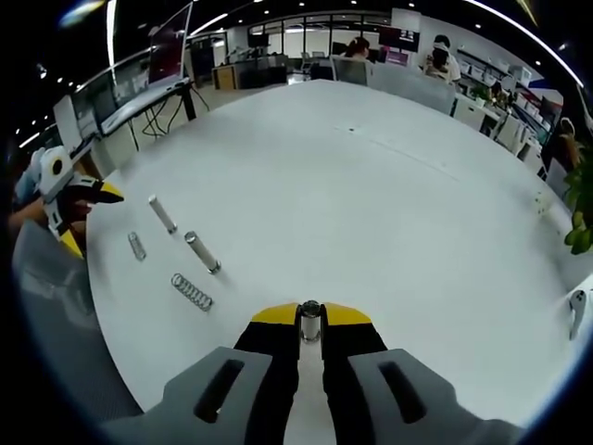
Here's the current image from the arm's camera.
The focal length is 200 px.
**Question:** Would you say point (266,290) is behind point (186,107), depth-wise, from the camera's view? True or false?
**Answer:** False.

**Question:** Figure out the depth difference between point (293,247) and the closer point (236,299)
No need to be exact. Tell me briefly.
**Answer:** Depth-wise, point (293,247) exceeds point (236,299) by 0.04 meters.

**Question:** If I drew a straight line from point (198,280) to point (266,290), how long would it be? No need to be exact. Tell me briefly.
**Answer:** The distance from point (198,280) to point (266,290) is 0.08 meters.

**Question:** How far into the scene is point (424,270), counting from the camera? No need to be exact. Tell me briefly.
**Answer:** Point (424,270) lies at roughly 0.18 meters from the camera.

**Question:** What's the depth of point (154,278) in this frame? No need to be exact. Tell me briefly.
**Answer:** From where the picture was taken, point (154,278) is about 0.17 meters away.

